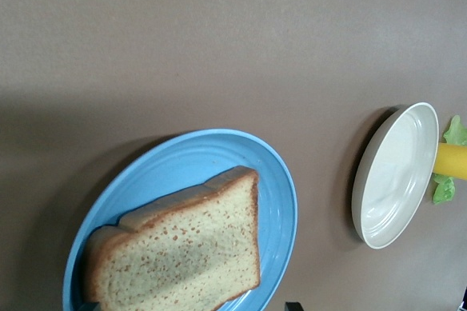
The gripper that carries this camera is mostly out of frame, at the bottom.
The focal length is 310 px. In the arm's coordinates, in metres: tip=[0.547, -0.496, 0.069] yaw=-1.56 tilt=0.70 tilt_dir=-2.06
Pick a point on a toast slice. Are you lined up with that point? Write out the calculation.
Toast slice: at (180, 256)
Spot straight below the gripper: (150, 262)
Offset right in the image ≈ 0.022 m
Offset up in the image ≈ -0.005 m
Image right, in the arm's axes = (cos(yaw), sin(yaw)) = (cos(-1.56), sin(-1.56)) = (0.011, -1.000)
Image up, in the arm's axes = (-sin(yaw), cos(yaw)) = (1.000, 0.011)
Move = offset right · image right + offset up · image up = 0.022 · (0.011, -1.000) + (-0.005) · (1.000, 0.011) = (-0.005, -0.022) m
Goal = tip + move = (0.547, -0.496) + (-0.005, -0.022) = (0.542, -0.518) m
Distance to move = √((-0.005)² + (-0.022)²) = 0.023 m
Lined up (within 0.02 m)? 0.023 ≥ 0.02, so no
